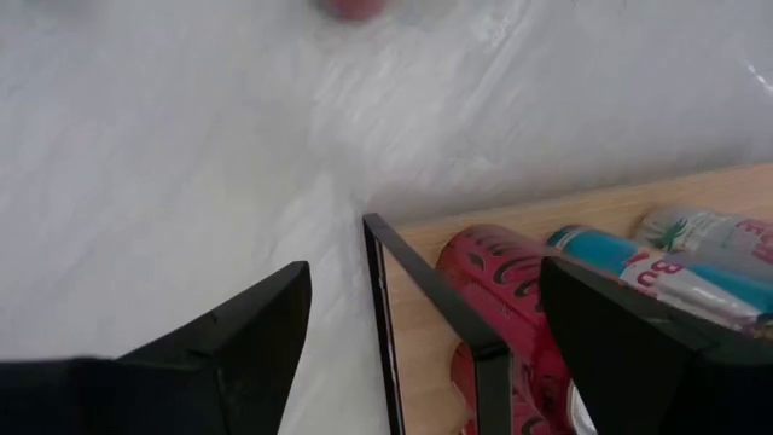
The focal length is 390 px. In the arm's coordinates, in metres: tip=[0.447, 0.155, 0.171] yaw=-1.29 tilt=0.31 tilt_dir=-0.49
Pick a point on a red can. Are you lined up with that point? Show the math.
Red can: pixel (489, 261)
Spot straight below the gripper: (347, 210)
Error right in the image ≈ 0.060 m
Error up in the image ≈ -0.015 m
Image right, in the arm's axes = (cos(yaw), sin(yaw)) = (cos(-1.29), sin(-1.29)) = (0.277, -0.961)
Image up, in the arm's axes = (-sin(yaw), cos(yaw)) = (0.961, 0.277)
Move = error right × image right + error up × image up = 0.060 × (0.277, -0.961) + (-0.015) × (0.961, 0.277) = (0.002, -0.062) m
Target = tip + move = (0.447, 0.155) + (0.002, -0.062) = (0.449, 0.093) m
Distance to move = √(0.002² + (-0.062)²) = 0.062 m
Lined up (within 0.02 m)? 0.062 ≥ 0.02, so no
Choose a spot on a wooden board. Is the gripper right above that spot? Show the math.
Wooden board: pixel (733, 191)
Spot straight below the gripper: (347, 210)
Error right in the image ≈ 0.285 m
Error up in the image ≈ 0.015 m
Image right, in the arm's axes = (cos(yaw), sin(yaw)) = (cos(-1.29), sin(-1.29)) = (0.277, -0.961)
Image up, in the arm's axes = (-sin(yaw), cos(yaw)) = (0.961, 0.277)
Move = error right × image right + error up × image up = 0.285 × (0.277, -0.961) + 0.015 × (0.961, 0.277) = (0.093, -0.270) m
Target = tip + move = (0.447, 0.155) + (0.093, -0.270) = (0.540, -0.115) m
Distance to move = √(0.093² + (-0.270)²) = 0.286 m
Lined up (within 0.02 m)? 0.286 ≥ 0.02, so no
